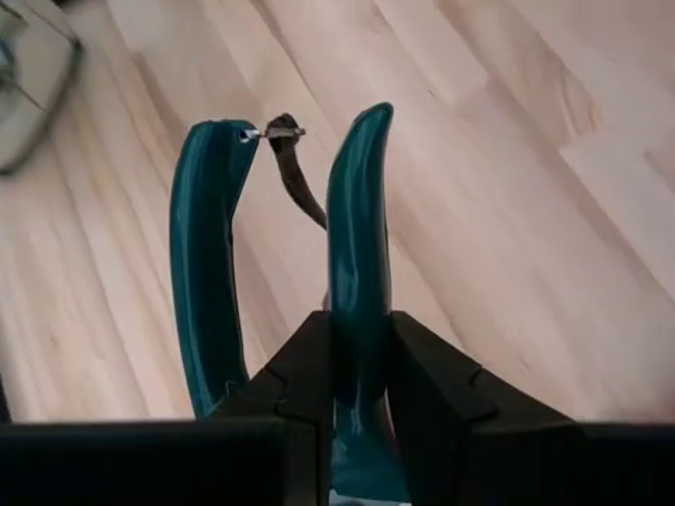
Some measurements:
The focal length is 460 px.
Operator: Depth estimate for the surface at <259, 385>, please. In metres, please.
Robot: I'd estimate 0.069 meters.
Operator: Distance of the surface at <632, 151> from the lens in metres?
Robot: Roughly 0.347 meters.
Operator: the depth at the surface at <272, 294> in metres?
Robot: 0.379 meters or so.
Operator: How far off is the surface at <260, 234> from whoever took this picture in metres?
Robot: 0.393 meters.
